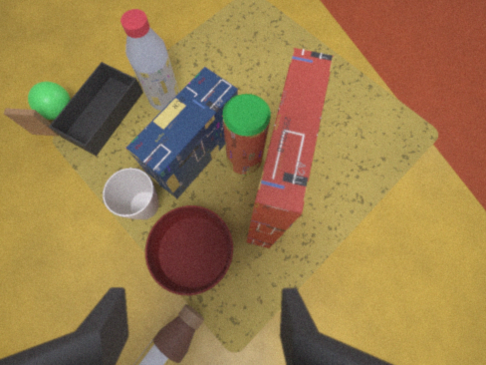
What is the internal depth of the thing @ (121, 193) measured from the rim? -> around 7 cm
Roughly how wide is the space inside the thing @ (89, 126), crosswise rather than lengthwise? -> around 6 cm
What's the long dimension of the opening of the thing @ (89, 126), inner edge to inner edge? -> around 12 cm
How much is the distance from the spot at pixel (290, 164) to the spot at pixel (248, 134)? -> around 12 cm
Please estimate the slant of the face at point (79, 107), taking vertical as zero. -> around 2 degrees
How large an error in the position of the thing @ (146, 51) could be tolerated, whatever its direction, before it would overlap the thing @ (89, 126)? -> around 1 cm
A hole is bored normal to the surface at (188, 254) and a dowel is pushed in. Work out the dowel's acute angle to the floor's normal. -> around 0 degrees
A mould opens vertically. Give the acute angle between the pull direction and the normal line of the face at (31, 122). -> around 90 degrees
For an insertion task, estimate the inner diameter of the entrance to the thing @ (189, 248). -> around 11 cm
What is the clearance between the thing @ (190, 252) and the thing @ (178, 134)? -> around 2 cm
